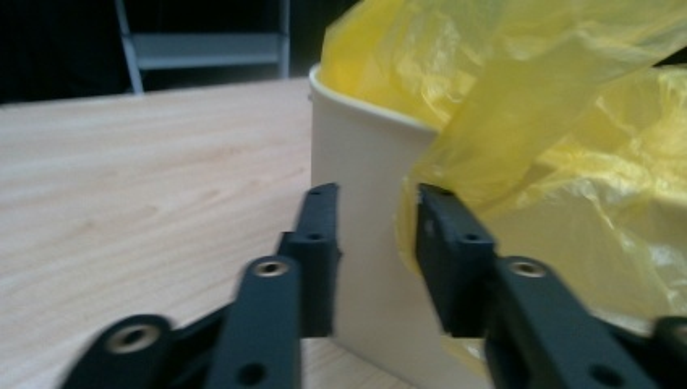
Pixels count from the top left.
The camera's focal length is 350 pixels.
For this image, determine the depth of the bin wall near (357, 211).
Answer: 16.1 centimetres
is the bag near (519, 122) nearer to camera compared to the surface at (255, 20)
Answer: Yes
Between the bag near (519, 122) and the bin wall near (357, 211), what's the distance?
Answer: 8.6 centimetres
